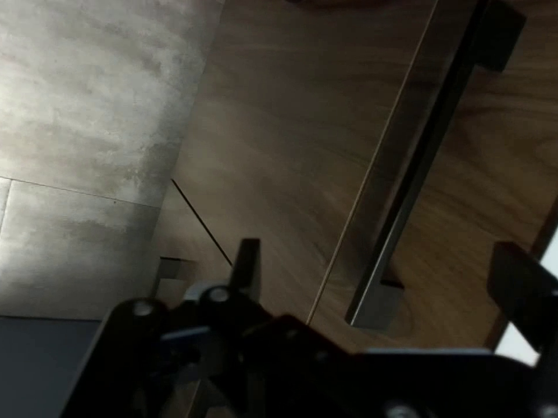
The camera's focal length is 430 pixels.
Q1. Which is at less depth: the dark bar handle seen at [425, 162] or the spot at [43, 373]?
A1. The dark bar handle seen at [425, 162].

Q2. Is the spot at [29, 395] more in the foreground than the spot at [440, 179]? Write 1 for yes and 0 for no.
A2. 0

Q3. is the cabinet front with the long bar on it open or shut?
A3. it looks shut, or very close to it.

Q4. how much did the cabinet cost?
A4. can't tell from the photo

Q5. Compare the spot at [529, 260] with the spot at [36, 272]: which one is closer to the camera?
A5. The spot at [529, 260].

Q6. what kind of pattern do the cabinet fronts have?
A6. they have a brown wood grain pattern.

